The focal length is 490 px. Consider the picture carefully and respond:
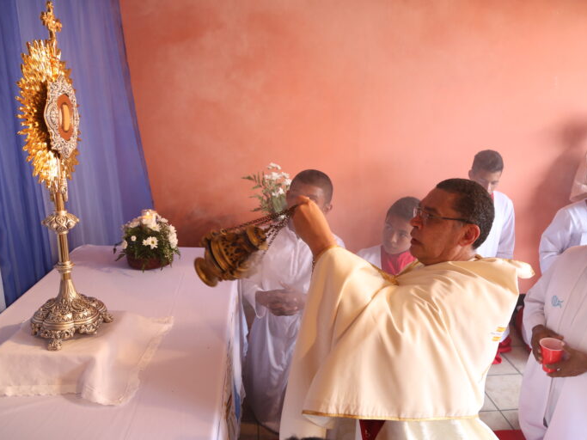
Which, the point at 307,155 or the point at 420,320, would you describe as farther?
the point at 307,155

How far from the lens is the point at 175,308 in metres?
2.62

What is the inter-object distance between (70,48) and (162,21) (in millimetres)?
1130

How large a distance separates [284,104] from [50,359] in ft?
10.6

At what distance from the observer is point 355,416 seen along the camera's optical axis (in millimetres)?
1473

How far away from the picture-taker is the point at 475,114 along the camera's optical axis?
493 cm

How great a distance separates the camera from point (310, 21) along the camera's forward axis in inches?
174

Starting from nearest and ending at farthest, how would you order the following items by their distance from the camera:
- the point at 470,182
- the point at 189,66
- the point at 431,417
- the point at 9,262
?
the point at 431,417 → the point at 470,182 → the point at 9,262 → the point at 189,66

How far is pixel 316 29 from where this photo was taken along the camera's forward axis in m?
4.46

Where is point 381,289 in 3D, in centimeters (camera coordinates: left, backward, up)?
(-30, -168, -24)

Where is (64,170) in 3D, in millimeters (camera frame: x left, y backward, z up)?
(942, -2020, 204)

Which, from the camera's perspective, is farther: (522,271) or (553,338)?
(553,338)

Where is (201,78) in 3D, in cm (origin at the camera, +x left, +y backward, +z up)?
(82, -437, 126)

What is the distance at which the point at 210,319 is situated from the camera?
250 cm

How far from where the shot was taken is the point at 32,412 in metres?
1.73

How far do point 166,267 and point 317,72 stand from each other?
2.37 meters

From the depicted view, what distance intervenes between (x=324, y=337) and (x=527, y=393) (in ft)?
8.03

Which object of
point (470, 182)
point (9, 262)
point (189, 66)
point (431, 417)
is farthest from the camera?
point (189, 66)

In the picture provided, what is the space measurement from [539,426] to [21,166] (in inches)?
142

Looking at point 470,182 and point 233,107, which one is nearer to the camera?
point 470,182

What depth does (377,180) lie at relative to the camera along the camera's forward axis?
193 inches

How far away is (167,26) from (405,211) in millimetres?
2581

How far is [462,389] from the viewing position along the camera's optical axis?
1.53 metres
